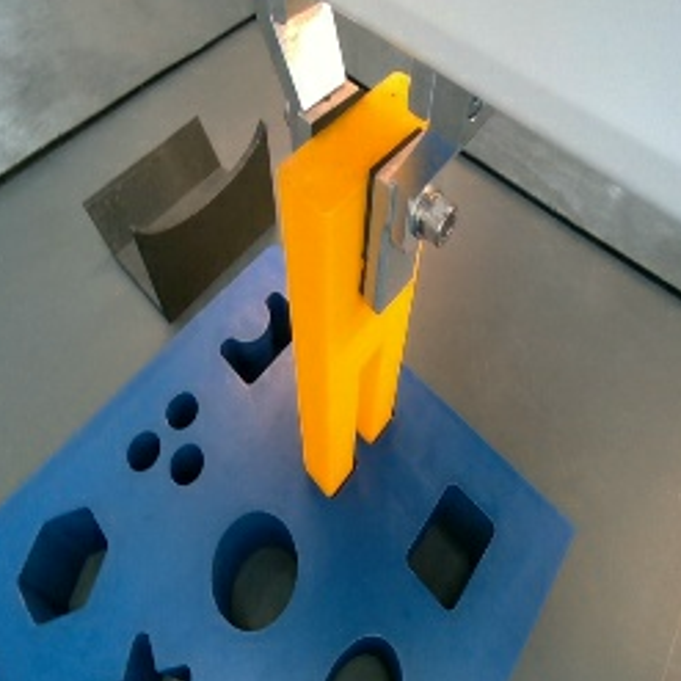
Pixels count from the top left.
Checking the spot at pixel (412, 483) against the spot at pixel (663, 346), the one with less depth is the spot at pixel (412, 483).
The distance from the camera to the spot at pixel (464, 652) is 7.8 inches.
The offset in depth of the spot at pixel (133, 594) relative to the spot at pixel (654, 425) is -3.8 inches.
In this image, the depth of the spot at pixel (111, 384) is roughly 12.4 inches.
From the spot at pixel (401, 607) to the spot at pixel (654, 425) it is 8.6 inches.
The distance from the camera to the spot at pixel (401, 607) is 8.1 inches.
